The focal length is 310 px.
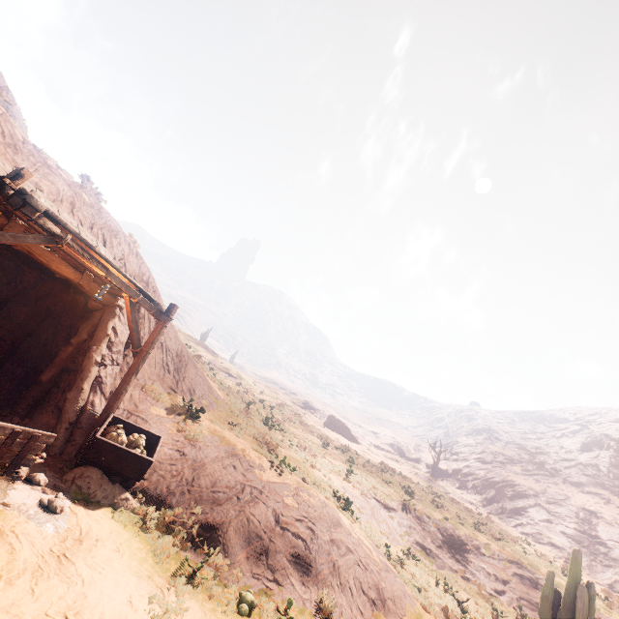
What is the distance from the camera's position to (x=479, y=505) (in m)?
42.9

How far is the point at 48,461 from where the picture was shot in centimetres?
729

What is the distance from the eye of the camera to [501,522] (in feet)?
123

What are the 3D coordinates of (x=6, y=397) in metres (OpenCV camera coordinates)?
(-9.74, 2.81, 9.94)

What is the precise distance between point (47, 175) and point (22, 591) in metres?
11.5

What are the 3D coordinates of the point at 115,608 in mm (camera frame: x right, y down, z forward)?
(-2864, 4420, 4570)

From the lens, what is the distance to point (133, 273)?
42.1 feet

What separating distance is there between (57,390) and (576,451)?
82.1 meters

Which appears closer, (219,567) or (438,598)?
(219,567)

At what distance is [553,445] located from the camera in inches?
2473

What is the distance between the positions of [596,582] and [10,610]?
44365mm

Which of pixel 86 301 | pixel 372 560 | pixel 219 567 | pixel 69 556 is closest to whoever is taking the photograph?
pixel 69 556

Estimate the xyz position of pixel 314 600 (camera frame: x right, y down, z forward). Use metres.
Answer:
(0.13, 6.90, 7.34)

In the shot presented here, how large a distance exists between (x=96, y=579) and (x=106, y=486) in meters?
2.54

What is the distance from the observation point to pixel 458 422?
7881 cm

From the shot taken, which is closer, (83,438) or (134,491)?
(134,491)

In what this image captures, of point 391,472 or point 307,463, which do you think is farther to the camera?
point 391,472

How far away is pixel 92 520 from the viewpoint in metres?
6.30

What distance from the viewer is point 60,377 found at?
9508 millimetres

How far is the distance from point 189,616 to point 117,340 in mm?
7909

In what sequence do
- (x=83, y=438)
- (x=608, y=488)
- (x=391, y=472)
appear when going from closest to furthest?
(x=83, y=438), (x=391, y=472), (x=608, y=488)

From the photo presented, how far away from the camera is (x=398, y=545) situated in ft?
52.6

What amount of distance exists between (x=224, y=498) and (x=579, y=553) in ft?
46.5
